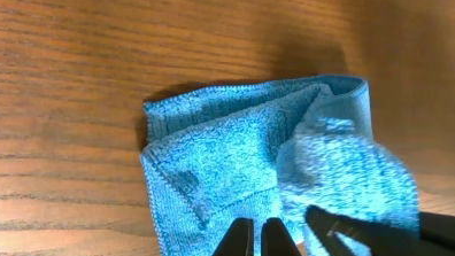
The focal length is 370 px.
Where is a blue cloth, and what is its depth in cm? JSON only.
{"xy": [263, 149], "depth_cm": 23.5}
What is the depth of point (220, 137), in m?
0.222
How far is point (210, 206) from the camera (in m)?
0.229
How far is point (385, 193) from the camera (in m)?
0.179
